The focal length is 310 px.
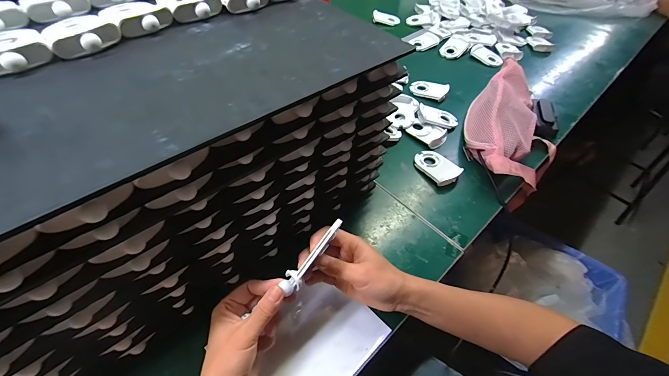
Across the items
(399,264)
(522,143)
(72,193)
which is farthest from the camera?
(522,143)

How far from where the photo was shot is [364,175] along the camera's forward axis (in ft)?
1.55

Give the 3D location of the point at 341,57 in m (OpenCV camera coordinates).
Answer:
(0.007, -0.133, 0.313)

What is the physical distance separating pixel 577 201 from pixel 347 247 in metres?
1.47

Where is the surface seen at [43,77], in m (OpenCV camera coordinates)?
(-0.255, -0.097, 0.268)

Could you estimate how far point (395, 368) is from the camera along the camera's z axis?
1.712ft

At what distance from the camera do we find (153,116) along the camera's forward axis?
0.24 meters

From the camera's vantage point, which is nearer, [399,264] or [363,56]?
[363,56]

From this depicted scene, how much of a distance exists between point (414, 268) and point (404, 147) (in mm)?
247

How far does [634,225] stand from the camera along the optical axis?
1.28 m

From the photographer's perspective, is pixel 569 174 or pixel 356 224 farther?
pixel 569 174

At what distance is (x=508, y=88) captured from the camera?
59.5 cm

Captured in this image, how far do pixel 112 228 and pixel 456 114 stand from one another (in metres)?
0.63

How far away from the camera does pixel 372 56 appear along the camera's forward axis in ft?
1.05

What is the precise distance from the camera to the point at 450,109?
0.67m

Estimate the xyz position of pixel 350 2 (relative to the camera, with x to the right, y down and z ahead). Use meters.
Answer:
(0.082, -0.940, 1.553)

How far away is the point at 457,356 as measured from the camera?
522 millimetres

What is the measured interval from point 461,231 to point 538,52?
68.3 cm

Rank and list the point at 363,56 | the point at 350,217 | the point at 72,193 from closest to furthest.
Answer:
the point at 72,193 → the point at 363,56 → the point at 350,217

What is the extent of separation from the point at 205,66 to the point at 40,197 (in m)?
0.17

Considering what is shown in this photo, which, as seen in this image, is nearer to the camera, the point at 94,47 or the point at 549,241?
the point at 94,47

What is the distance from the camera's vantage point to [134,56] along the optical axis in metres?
0.30

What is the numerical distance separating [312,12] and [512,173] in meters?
0.40
